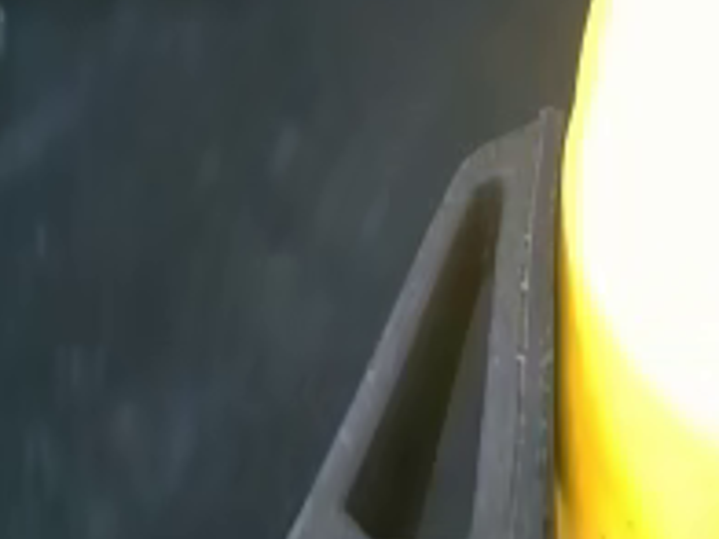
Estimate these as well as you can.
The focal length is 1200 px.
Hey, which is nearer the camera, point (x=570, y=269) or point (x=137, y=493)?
point (x=570, y=269)

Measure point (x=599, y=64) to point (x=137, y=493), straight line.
0.089 metres

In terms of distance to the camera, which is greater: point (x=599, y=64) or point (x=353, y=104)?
point (x=353, y=104)

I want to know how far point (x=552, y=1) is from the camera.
0.147 metres

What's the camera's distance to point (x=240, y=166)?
0.156 metres

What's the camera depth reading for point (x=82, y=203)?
0.161 metres

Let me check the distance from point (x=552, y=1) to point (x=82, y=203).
0.064 metres

